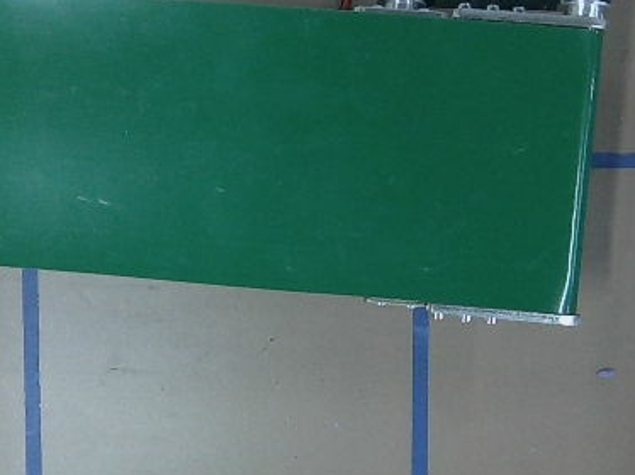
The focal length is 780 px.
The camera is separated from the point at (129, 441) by 0.505 m.
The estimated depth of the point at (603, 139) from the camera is 0.477 m.
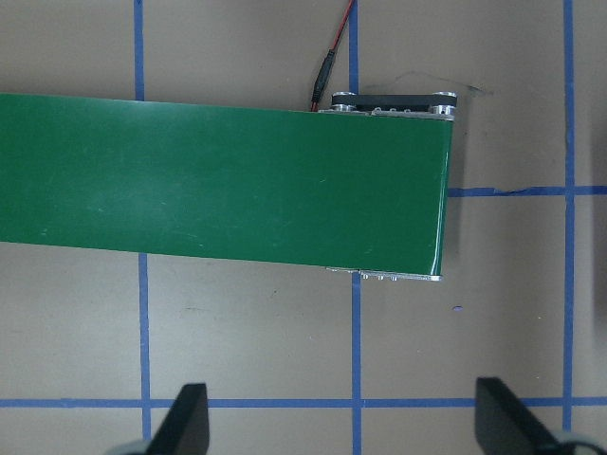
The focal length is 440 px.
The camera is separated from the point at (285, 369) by 0.508 m.
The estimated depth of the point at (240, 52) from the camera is 0.495 m.
